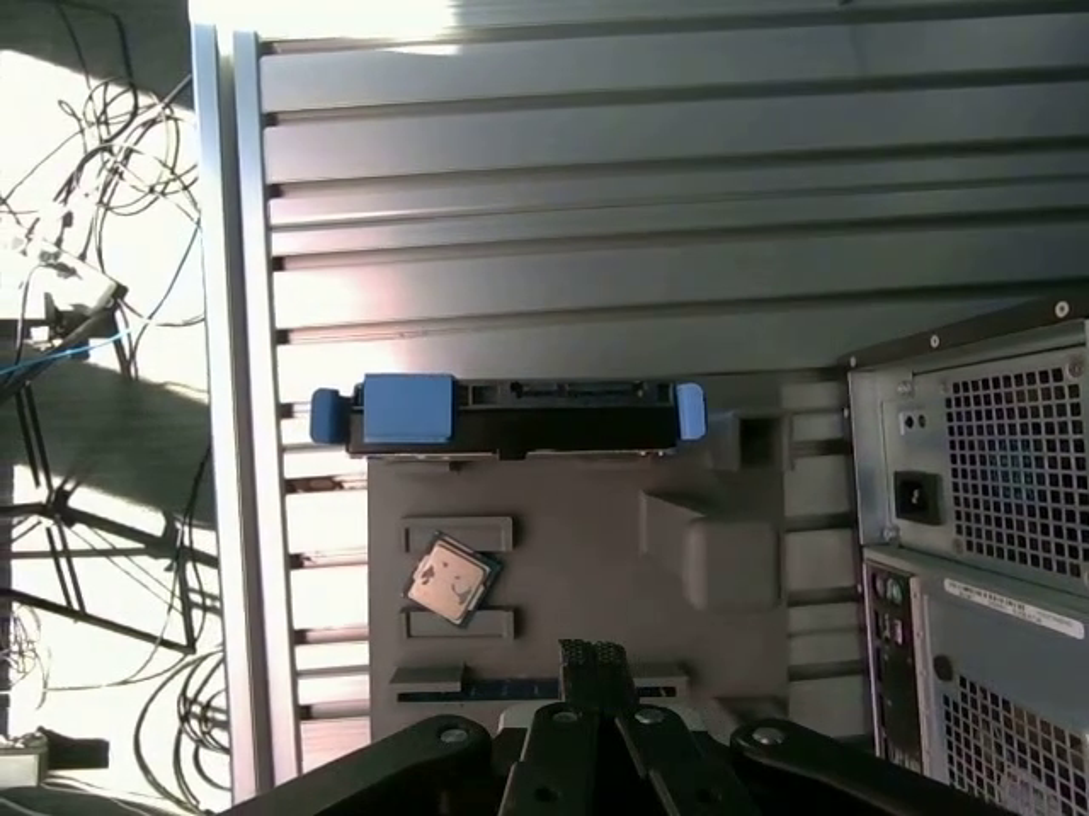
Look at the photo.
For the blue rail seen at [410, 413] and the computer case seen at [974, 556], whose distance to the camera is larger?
The computer case.
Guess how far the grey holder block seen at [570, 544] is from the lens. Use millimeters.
351mm.
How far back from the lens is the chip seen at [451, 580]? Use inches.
13.2in.
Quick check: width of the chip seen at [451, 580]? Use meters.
0.037m.
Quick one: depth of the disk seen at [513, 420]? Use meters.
0.203m.
